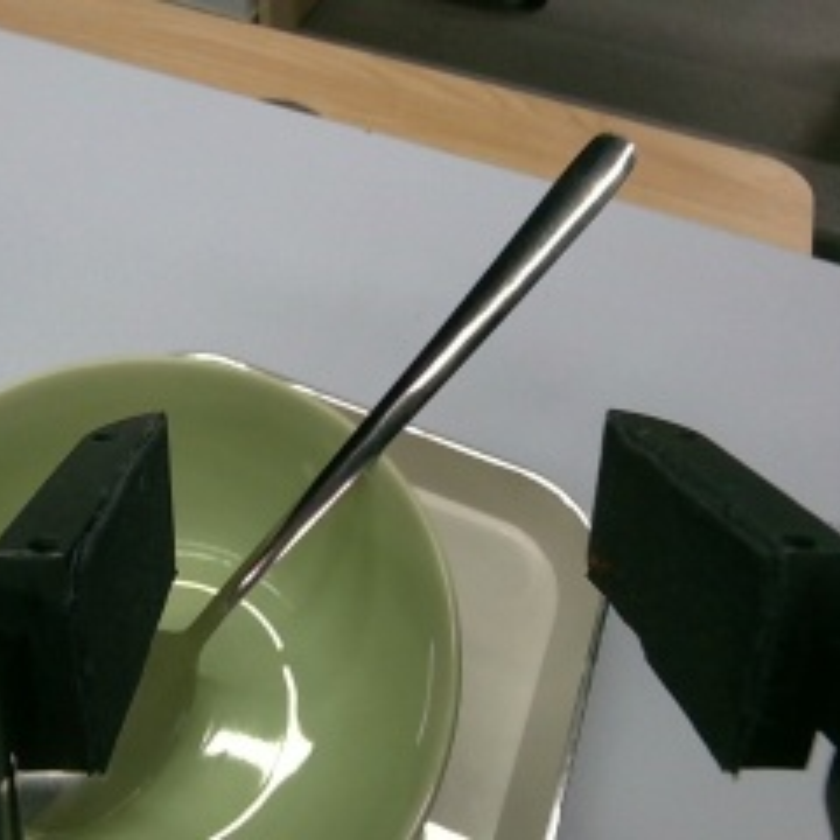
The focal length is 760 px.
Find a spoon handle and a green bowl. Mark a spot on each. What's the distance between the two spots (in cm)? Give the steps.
Spoon handle: at (593, 180), depth ≈ 12.4 cm
Green bowl: at (320, 726), depth ≈ 17.1 cm
Gap across the image ≈ 11.7 cm
Depth gap = 17.1 - 12.4 = 4.7 cm
Total distance = √(gap across the image² + depth gap²) = √(11.7² + 4.7²) = 12.6 cm
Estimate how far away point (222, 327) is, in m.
0.261
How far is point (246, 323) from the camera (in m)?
0.262
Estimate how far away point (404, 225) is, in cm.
29.5
